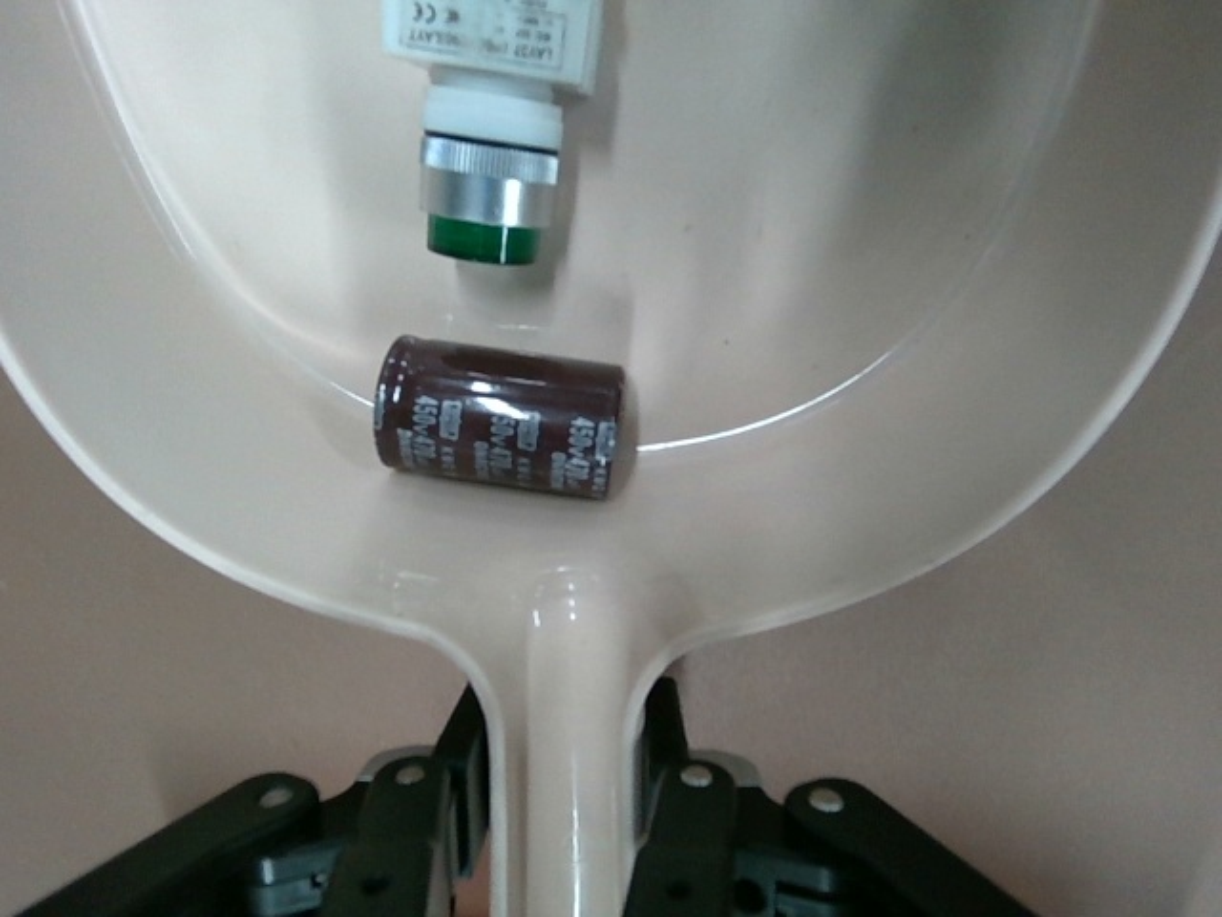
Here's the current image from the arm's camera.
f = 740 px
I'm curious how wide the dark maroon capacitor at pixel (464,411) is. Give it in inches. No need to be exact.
roughly 1 inch
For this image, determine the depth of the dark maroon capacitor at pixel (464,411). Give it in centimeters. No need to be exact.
roughly 15 centimeters
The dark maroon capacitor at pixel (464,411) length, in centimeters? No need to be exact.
roughly 5 centimeters
